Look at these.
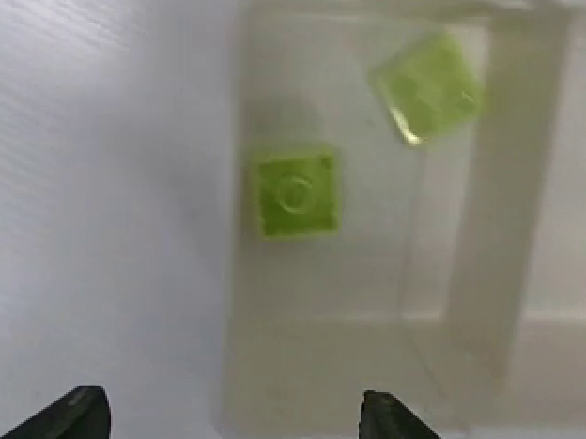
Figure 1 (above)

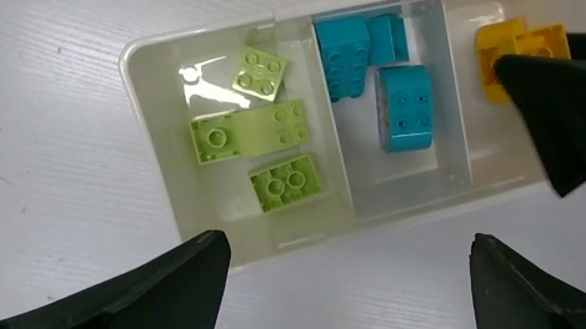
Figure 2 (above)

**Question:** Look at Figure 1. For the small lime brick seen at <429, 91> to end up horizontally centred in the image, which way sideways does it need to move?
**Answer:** left

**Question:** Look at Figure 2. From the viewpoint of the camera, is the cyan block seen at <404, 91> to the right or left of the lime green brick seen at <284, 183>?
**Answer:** right

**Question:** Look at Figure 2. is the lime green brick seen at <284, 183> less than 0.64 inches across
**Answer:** no

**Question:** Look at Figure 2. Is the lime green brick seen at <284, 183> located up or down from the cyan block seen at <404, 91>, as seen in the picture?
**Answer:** down

